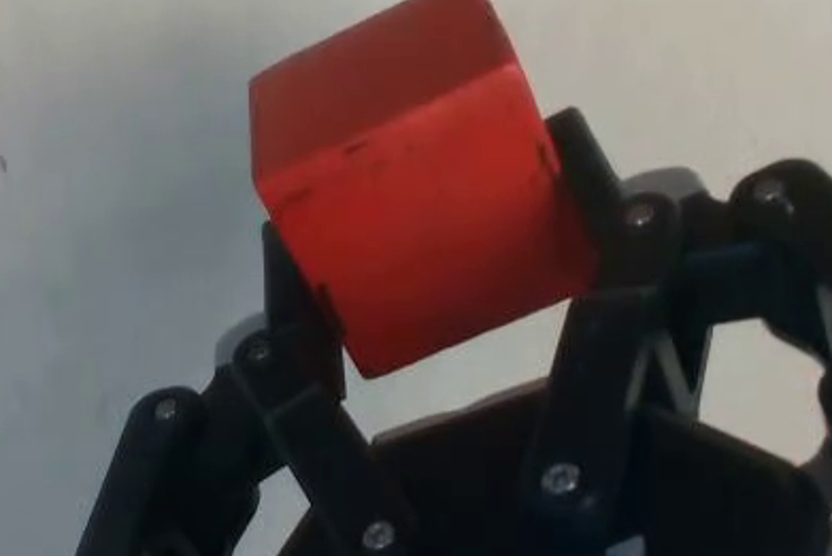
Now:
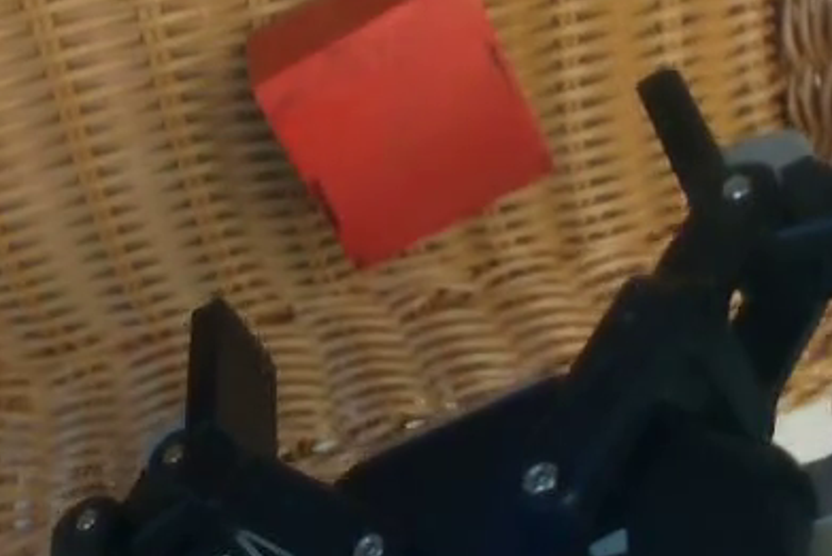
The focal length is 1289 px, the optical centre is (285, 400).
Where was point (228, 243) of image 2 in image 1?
out of view
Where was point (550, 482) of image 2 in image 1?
moved
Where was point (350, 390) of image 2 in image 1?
out of view
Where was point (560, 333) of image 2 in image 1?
out of view
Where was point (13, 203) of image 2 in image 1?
out of view
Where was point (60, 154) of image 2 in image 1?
out of view
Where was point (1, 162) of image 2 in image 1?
out of view
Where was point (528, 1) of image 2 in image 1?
out of view
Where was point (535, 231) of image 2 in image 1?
out of view
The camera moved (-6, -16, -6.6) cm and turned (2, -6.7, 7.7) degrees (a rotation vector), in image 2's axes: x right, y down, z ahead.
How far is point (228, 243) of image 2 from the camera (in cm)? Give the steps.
Same point in image 1: out of view, so can't triangulate
Estimated depth: about 34.4 cm
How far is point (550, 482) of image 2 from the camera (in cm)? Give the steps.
Same point in image 1: it moved, so can't triangulate
Estimated depth: about 13.9 cm
